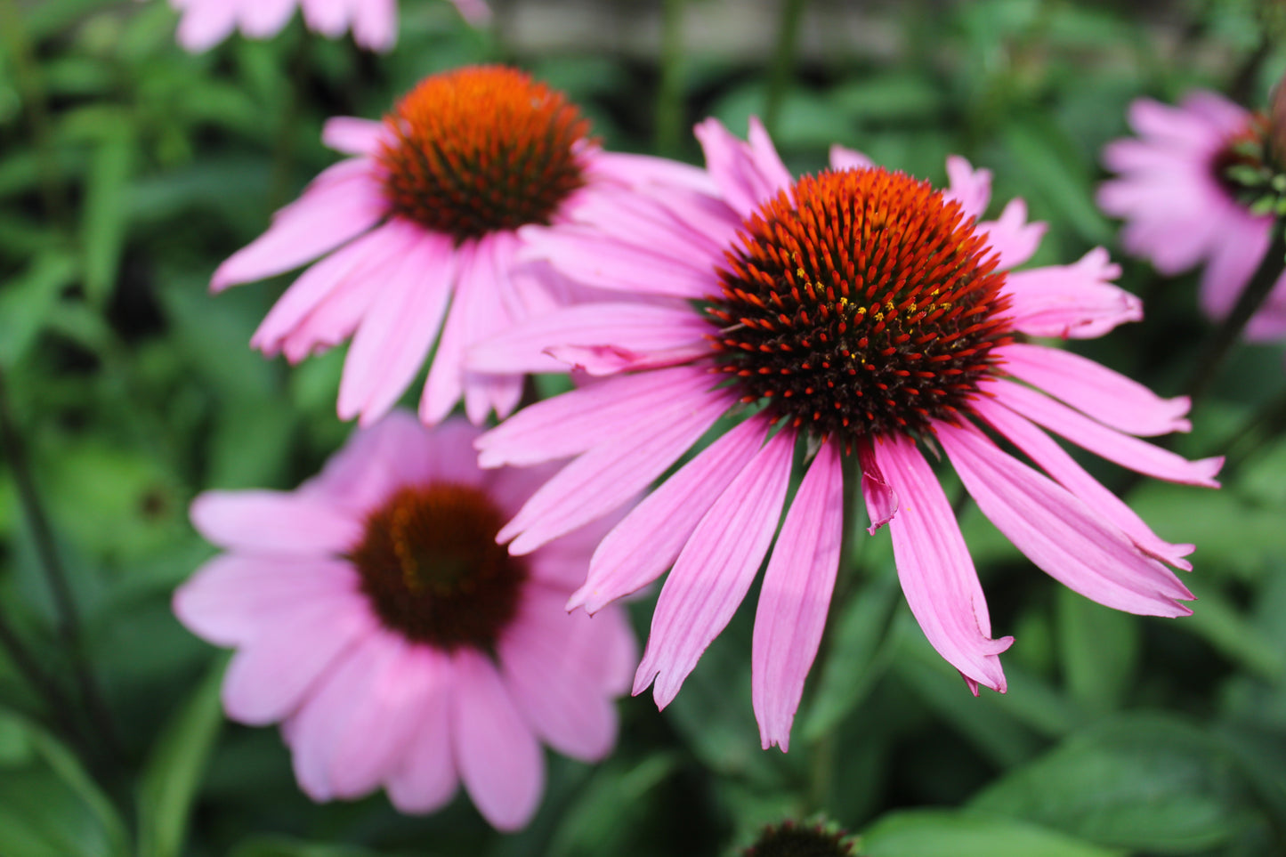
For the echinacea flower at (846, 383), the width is 9.2 cm.
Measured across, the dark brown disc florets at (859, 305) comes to 3.6 cm.
